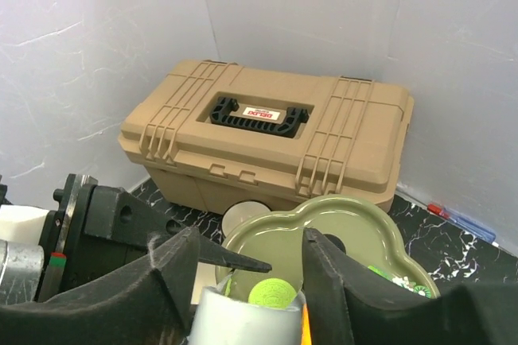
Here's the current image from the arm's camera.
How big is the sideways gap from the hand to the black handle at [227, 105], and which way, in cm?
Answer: Close to 5 centimeters to the left.
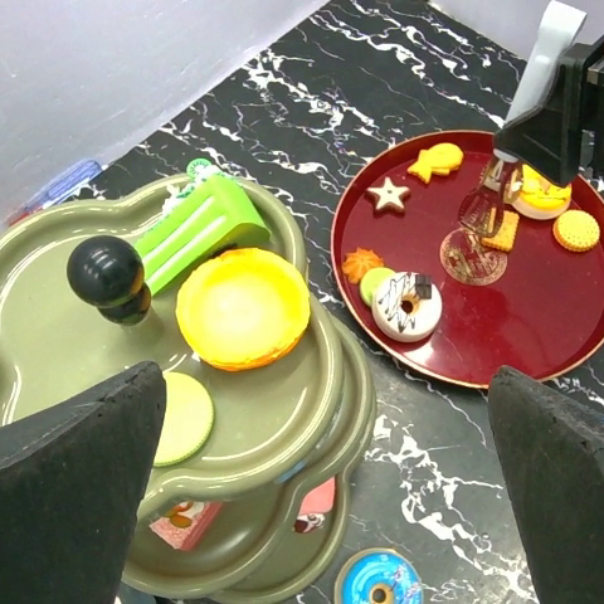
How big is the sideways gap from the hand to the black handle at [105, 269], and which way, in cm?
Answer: Close to 9 centimeters to the left.
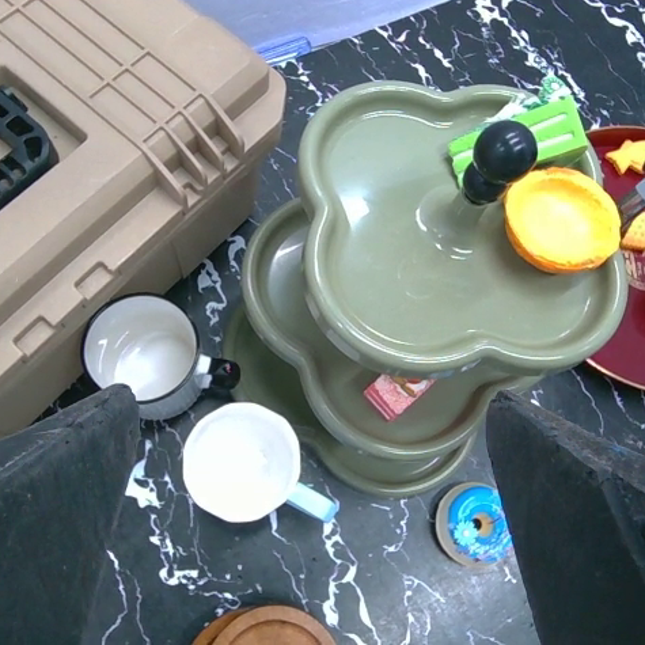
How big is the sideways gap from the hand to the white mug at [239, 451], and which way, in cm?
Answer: Close to 5 centimeters to the left.
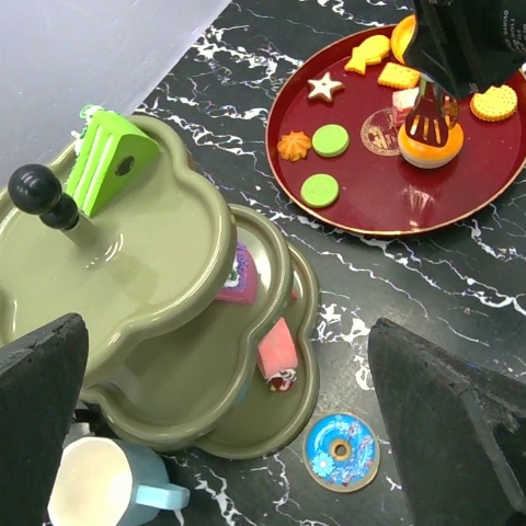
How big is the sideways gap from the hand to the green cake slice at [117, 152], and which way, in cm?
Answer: Close to 7 centimeters to the left.
